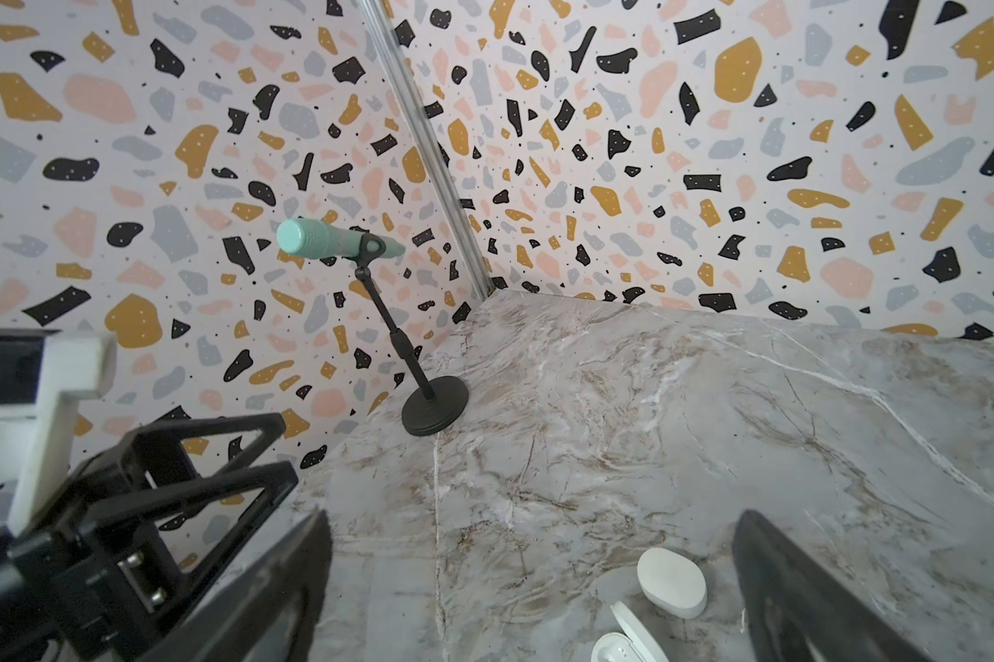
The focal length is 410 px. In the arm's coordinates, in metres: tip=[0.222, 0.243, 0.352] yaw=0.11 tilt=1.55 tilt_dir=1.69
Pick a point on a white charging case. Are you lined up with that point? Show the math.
White charging case: at (670, 575)
Where the gripper would land if lowered straight down: below the image
Gap right in the image ≈ 0.027 m
Gap up in the image ≈ 0.152 m
Image right, in the arm's axes = (cos(yaw), sin(yaw)) = (cos(0.11), sin(0.11)) = (0.994, 0.110)
Image up, in the arm's axes = (-sin(yaw), cos(yaw)) = (-0.110, 0.994)
Move = gap right × image right + gap up × image up = 0.027 × (0.994, 0.110) + 0.152 × (-0.110, 0.994) = (0.010, 0.154) m
Goal = tip + move = (0.222, 0.243) + (0.010, 0.154) = (0.232, 0.397) m
Distance to move = √(0.010² + 0.154²) = 0.154 m
Lined up (within 0.02 m)? 0.154 ≥ 0.02, so no
